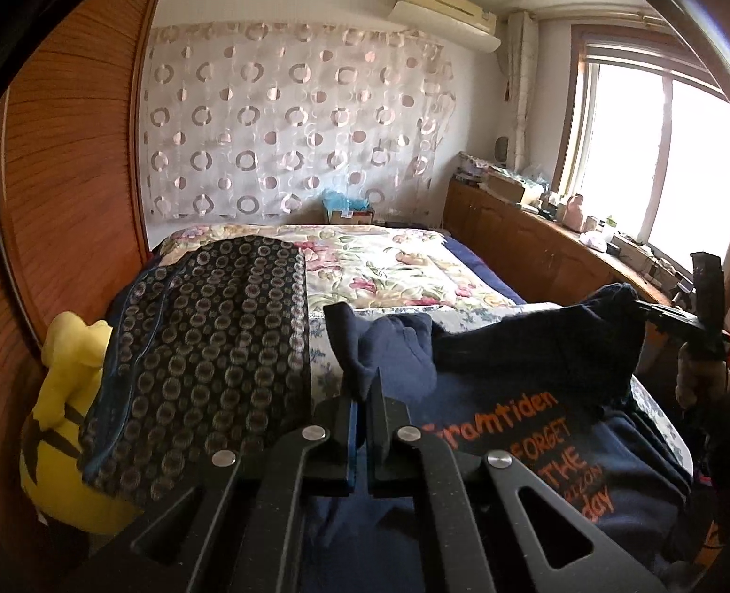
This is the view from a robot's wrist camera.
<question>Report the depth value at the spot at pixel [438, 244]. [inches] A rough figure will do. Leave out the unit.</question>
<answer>57</answer>
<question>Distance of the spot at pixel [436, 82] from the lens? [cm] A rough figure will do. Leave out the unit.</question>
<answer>164</answer>
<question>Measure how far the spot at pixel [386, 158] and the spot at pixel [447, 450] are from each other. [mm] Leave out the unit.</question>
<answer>2085</answer>
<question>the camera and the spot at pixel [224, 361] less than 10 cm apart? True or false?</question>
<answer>false</answer>
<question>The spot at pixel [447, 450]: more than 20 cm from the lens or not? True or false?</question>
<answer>false</answer>
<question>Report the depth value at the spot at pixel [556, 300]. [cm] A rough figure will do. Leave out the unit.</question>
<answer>137</answer>
